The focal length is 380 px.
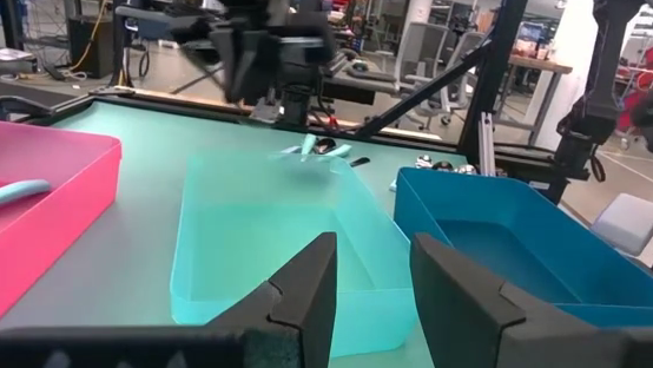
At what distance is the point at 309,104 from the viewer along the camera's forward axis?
75.0 centimetres

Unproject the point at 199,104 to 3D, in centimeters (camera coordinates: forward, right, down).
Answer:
(78.4, -25.7, -16.2)

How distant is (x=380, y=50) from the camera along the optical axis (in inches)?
142.05

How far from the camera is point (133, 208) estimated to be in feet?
1.398

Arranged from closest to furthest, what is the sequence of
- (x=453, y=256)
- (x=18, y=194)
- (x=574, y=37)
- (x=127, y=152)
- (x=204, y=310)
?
1. (x=453, y=256)
2. (x=204, y=310)
3. (x=18, y=194)
4. (x=127, y=152)
5. (x=574, y=37)

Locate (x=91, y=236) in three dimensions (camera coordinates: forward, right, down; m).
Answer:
(0.371, -0.225, 0.050)

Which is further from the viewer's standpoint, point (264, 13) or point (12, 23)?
point (12, 23)

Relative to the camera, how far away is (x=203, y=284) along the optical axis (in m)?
0.336

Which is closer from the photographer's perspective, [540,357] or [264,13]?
[540,357]

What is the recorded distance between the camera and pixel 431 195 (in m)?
0.512

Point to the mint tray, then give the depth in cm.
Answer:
(269,231), 42.6 cm

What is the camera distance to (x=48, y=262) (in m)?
0.319

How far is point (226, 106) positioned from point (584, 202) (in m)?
2.806

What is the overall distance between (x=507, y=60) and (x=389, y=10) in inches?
123.31

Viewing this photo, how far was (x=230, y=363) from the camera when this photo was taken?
3.6 cm

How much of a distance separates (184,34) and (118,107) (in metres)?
0.356

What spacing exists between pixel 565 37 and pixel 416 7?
135.5 cm

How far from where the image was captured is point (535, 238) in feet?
1.552
